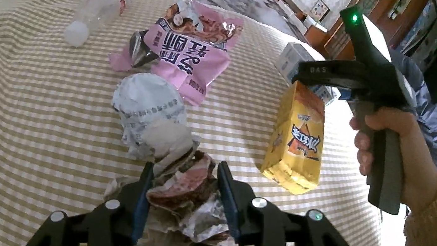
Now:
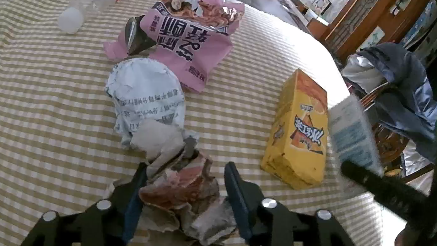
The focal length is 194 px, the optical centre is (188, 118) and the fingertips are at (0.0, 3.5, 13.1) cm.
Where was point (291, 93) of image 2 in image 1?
[289, 103]
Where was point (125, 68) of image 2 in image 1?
[129, 83]
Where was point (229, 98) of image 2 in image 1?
[228, 110]
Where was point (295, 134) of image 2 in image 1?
[292, 141]
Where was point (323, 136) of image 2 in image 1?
[319, 144]
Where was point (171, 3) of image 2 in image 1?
[173, 19]
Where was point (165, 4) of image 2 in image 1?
[167, 20]
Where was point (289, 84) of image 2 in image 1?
[288, 95]
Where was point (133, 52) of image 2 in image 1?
[137, 64]
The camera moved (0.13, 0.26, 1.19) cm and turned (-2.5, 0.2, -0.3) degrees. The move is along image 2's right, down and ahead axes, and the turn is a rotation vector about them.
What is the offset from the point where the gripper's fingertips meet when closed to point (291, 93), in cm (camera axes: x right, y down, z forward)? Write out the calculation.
In image 1: (289, 103)
Lens distortion: too large to triangulate
Depth by eye ≈ 19.1 cm
Right of the camera ≈ 11.3 cm
Down from the camera ≈ -2.8 cm
From the fingertips = (right, down, depth) − fingertips = (11.3, -2.8, 19.1) − (0.0, 3.5, 13.1) = (11.3, -6.3, 6.0) cm
If I closed now, would that point be between the fingertips? no
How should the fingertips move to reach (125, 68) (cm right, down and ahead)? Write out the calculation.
In image 1: (129, 83)
Lens distortion: small
Without the rotation = (129, 83) rotated by (2.5, -0.2, 0.3) degrees = (128, 74)
Shift in y = 74 − 68 = 6 px, too small to triangulate
Depth by eye ≈ 11.2 cm
Right of the camera ≈ -3.9 cm
Down from the camera ≈ -3.1 cm
From the fingertips = (right, down, depth) − fingertips = (-3.9, -3.1, 11.2) − (0.0, 3.5, 13.1) = (-3.9, -6.6, -1.9) cm
If I closed now, would that point be between the fingertips? no
